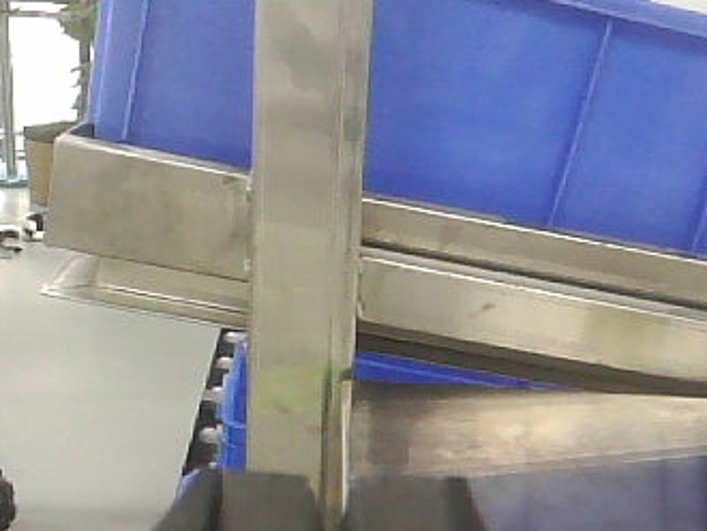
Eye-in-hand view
Depth difference? pixel [46, 497] vs. pixel [675, 22].
A) 132.0 cm
B) 210.5 cm
A) 132.0 cm
What is the distance between the camera and pixel [397, 527]?
A) 9.8 cm
B) 2.6 cm
C) 18.9 cm
D) 5.1 cm
A) 9.8 cm
What is the depth value of pixel [131, 138]?
A) 100.9 cm
B) 69.5 cm
C) 146.3 cm
D) 212.3 cm
B) 69.5 cm
From this vantage point, how far off is pixel [253, 425]?
A) 57.1 cm
B) 27.6 cm
A) 57.1 cm
How far off is pixel [495, 110] from whoever took this picture?
A) 122.0 cm
B) 70.2 cm
C) 40.3 cm
B) 70.2 cm
What depth does the camera see pixel [84, 467] at?
A) 215.8 cm
B) 107.7 cm
A) 215.8 cm
